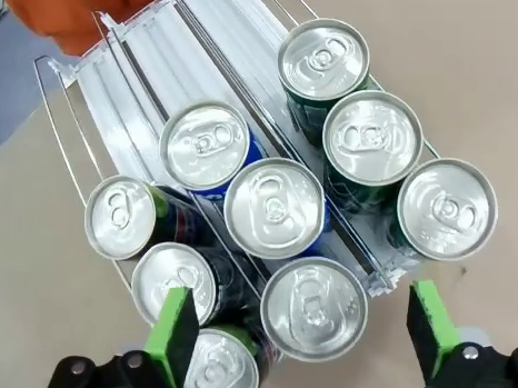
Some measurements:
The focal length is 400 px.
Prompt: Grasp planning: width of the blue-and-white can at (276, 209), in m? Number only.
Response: 0.051

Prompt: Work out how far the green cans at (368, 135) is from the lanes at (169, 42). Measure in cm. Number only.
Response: 27.5

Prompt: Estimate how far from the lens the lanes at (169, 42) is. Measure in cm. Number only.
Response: 38.5

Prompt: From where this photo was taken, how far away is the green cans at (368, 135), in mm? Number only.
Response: 202

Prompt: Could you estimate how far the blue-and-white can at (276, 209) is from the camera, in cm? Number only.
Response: 19.8

